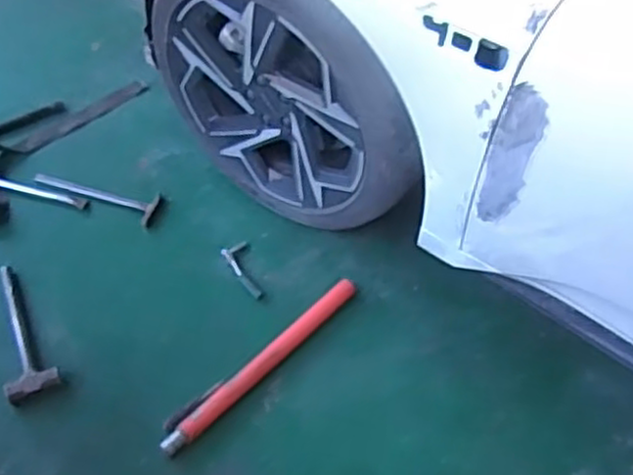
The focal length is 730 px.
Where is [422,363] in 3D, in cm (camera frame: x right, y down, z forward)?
(23.0, 27.5, 158.6)

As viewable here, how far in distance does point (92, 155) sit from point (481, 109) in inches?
42.65

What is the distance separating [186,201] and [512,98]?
93.4 cm

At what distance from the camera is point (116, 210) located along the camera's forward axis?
177.6 centimetres

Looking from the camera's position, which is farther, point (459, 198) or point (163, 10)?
point (163, 10)

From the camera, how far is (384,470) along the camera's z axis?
1.457 meters

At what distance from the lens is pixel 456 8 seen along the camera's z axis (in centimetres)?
109.0

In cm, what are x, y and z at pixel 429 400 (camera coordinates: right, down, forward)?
(24.0, 34.4, 154.5)

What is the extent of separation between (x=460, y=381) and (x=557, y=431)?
8.97 inches

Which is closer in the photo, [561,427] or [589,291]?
[589,291]

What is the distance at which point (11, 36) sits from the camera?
7.069 feet

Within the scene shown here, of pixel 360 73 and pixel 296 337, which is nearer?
pixel 360 73

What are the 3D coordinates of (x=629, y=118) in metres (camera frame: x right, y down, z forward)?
(0.540, -0.206, 1.253)

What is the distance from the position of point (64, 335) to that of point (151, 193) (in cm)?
42.3

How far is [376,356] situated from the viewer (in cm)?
158.2

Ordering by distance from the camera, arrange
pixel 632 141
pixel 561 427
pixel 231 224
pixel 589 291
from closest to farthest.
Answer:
1. pixel 632 141
2. pixel 589 291
3. pixel 561 427
4. pixel 231 224

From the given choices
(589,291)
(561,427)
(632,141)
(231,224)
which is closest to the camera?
(632,141)

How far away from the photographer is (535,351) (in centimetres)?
163.7

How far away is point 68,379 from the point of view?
4.955 feet

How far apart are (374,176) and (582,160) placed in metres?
0.399

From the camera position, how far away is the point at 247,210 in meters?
1.792

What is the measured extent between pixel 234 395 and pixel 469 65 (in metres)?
0.807

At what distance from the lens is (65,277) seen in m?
1.644
